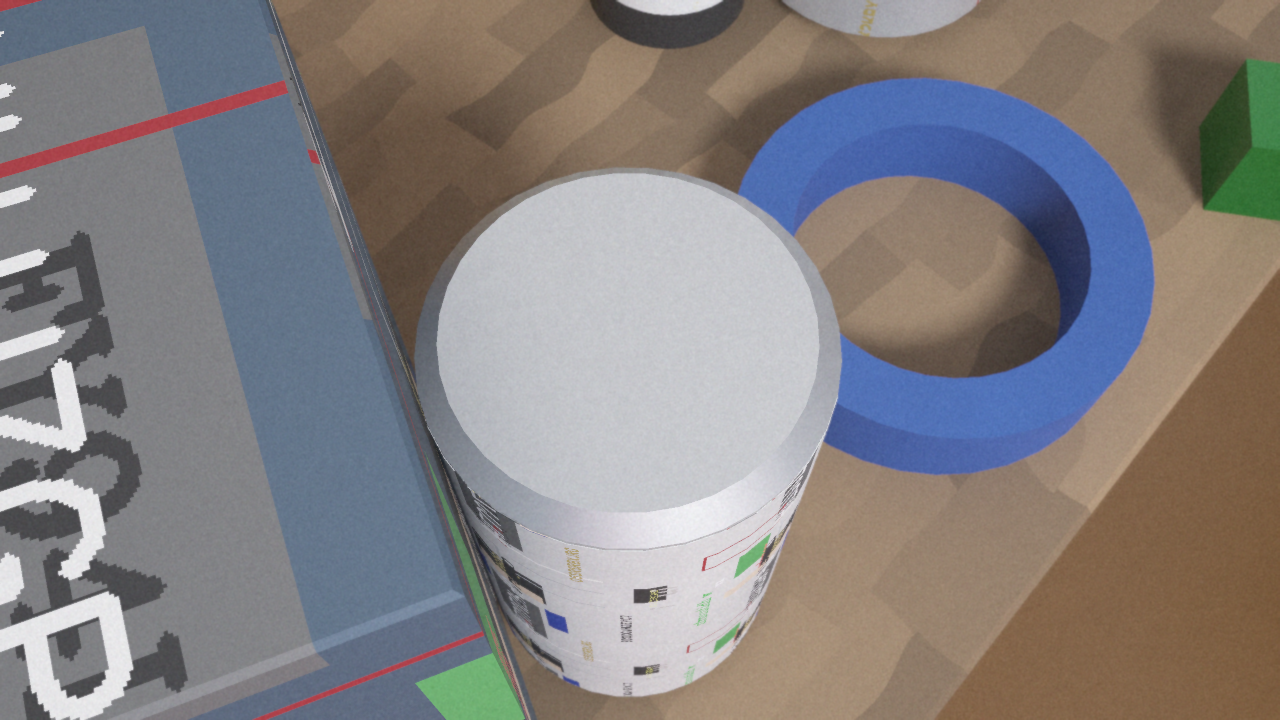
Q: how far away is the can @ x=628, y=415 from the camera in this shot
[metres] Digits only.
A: 0.172
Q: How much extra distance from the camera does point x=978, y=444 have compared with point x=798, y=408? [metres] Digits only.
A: 0.108
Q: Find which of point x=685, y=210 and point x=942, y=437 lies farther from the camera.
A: point x=942, y=437
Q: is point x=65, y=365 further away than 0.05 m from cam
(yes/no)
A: yes
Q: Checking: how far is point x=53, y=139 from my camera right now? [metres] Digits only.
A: 0.127
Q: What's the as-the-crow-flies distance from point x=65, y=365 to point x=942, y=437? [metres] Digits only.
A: 0.207
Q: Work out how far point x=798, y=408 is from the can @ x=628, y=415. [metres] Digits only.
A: 0.025
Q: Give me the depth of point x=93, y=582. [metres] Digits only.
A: 0.105
